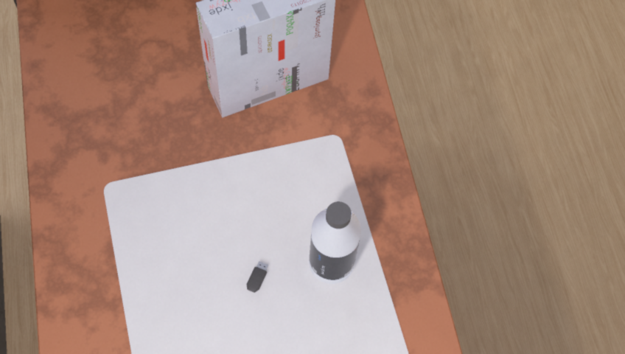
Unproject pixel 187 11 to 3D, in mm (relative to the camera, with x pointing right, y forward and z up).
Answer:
(-193, 1354, 256)

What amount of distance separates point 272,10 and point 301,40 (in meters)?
0.08

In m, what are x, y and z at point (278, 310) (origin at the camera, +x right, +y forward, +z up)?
(-0.044, 1.144, -0.175)

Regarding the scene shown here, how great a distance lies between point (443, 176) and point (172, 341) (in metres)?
1.14

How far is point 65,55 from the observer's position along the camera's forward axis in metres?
1.31

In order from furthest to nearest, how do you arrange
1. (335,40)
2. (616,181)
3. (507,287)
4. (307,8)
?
(616,181) → (507,287) → (335,40) → (307,8)

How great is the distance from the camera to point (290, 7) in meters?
1.12

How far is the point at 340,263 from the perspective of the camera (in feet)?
3.60

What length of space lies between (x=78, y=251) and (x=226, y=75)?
12.14 inches

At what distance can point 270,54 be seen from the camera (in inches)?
46.59

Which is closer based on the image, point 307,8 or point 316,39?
point 307,8

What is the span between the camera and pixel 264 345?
112.3cm

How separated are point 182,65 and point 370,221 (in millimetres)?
372

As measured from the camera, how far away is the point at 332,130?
1269 mm

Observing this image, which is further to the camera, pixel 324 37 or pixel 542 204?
pixel 542 204

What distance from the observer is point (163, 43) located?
4.352ft

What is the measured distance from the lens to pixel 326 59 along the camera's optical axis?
1.25m
